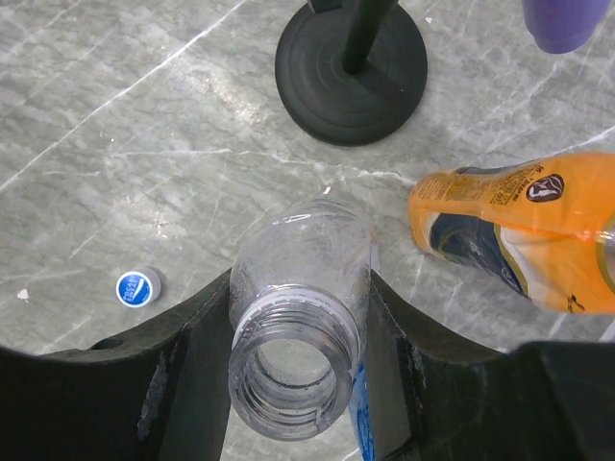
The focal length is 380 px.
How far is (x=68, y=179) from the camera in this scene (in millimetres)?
301

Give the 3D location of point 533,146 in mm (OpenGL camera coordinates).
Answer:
(175, 65, -298)

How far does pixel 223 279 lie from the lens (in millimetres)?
127

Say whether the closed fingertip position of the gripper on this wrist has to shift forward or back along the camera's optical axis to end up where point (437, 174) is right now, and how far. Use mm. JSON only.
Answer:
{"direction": "forward", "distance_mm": 116}

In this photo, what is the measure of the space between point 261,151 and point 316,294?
0.198 metres

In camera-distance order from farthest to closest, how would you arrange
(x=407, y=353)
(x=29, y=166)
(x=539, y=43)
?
(x=29, y=166) > (x=539, y=43) > (x=407, y=353)

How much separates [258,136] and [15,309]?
24.8 cm

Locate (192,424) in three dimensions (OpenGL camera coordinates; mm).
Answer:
(-28, -45, -86)

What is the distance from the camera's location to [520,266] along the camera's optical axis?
0.145 metres

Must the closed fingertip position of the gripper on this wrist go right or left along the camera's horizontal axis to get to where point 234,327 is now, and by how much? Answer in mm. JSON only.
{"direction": "left", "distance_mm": 21}

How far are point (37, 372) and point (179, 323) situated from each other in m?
0.047

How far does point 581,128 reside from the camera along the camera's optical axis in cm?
29.7

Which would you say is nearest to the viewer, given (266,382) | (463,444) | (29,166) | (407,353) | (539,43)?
(463,444)

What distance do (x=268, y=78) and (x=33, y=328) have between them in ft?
0.930

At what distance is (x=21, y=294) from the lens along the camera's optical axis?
1.014ft

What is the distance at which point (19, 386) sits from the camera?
4.1 centimetres

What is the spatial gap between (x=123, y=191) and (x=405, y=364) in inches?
11.67

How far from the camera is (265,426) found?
0.123 m

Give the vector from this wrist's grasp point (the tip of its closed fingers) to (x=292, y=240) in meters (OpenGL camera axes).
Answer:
(-0.004, 0.014, -0.005)

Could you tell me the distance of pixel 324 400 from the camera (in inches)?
4.91

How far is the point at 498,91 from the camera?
294mm

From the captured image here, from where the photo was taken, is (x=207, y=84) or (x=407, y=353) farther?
(x=207, y=84)

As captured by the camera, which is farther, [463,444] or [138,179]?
[138,179]

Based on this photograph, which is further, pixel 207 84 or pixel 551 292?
pixel 207 84

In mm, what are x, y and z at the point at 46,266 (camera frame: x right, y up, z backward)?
(-220, -31, -307)

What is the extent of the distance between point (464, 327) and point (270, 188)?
7.72 inches

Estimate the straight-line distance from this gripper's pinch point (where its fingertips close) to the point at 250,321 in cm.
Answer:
3.6
